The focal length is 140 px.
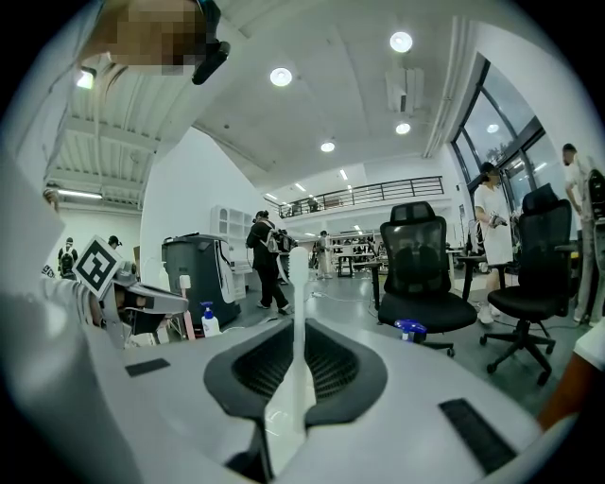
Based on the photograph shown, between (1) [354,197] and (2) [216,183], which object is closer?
(2) [216,183]

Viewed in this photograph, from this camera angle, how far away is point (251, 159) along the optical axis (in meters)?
5.824

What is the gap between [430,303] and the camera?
60.1cm

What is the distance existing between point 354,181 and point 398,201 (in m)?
2.556

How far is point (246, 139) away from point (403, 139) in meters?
6.265

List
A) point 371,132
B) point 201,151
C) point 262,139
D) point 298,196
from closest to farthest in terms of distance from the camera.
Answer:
point 201,151, point 371,132, point 262,139, point 298,196

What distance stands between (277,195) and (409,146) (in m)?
6.898

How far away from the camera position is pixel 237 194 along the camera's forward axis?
3.168 metres

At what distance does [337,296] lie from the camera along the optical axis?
2.496m

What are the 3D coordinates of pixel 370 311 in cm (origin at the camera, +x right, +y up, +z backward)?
(88.4, -82.2, -167.6)

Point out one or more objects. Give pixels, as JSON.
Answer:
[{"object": "white upright stick", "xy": [299, 283]}]

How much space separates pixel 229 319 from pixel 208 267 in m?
0.665

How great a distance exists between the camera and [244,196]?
131.73 inches

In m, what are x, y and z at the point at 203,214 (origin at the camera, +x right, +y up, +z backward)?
(-1.918, 0.674, -2.402)

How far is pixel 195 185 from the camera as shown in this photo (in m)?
2.232

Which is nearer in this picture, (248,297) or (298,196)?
(248,297)

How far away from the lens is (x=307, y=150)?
5.374 metres

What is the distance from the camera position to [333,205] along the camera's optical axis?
6.219 meters
